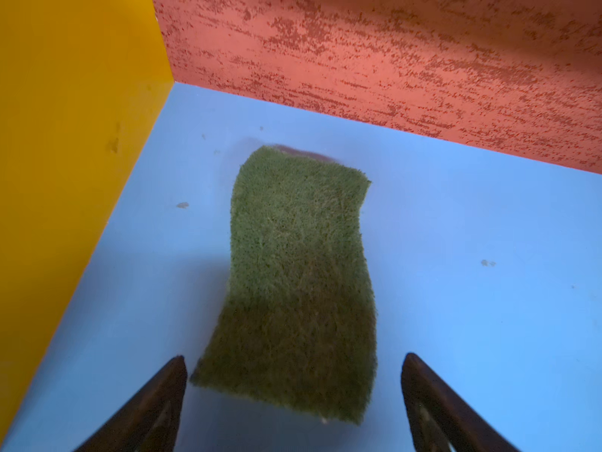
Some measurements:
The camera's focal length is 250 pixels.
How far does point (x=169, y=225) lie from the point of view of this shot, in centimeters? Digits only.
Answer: 13.5
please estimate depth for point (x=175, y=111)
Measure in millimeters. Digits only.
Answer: 168
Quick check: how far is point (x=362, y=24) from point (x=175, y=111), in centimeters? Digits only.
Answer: 23.2
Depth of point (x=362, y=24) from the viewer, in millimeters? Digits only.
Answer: 280
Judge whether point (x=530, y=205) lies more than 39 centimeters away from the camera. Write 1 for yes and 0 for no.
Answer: 0
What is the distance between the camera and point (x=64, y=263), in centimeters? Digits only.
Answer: 10.7
